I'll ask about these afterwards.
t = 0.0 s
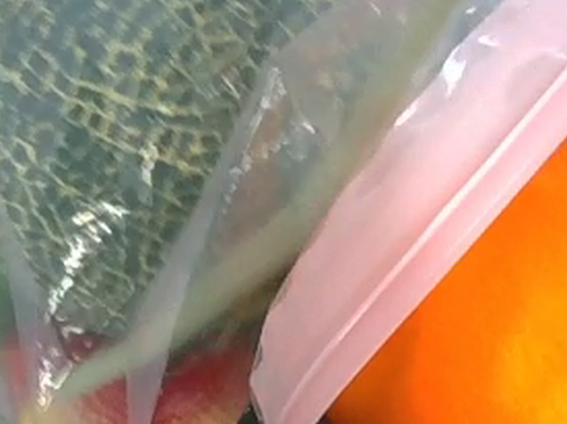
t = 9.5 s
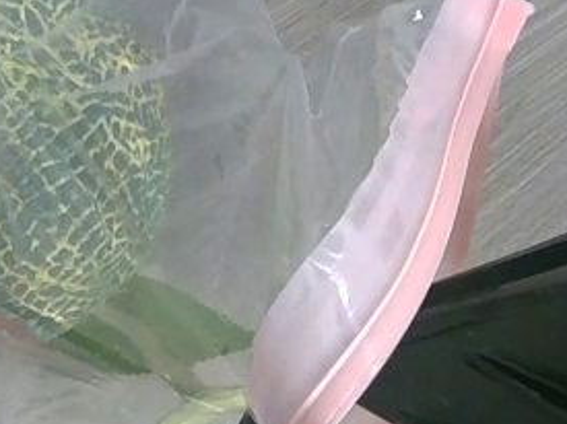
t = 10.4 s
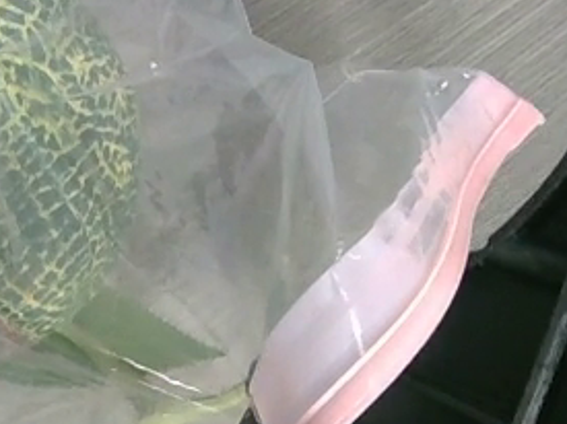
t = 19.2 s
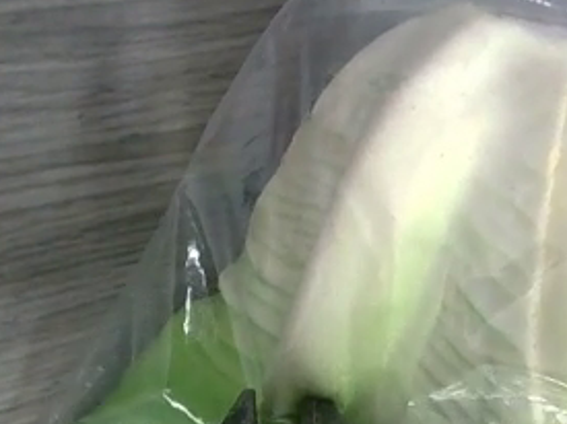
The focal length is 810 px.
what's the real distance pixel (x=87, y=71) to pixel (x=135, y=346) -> About 59 millimetres.
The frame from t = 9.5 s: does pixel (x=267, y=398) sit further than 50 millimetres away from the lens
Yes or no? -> Yes
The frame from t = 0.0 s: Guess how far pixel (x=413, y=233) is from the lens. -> Roughly 113 millimetres from the viewpoint.
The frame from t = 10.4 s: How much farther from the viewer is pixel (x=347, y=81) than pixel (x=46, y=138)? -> It's 82 millimetres deeper.
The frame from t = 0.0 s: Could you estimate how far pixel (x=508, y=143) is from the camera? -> It's roughly 111 millimetres from the lens.
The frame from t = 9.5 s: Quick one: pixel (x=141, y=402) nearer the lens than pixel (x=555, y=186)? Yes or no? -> Yes
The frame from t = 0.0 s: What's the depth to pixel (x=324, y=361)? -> That's 112 millimetres.
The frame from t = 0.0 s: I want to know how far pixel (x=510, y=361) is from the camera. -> I'd say 114 millimetres.
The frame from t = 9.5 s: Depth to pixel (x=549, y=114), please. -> The depth is 414 millimetres.
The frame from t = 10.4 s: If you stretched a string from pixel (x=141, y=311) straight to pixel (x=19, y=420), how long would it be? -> Just about 63 millimetres.
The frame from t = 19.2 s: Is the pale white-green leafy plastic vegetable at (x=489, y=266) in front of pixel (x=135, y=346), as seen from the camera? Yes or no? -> Yes
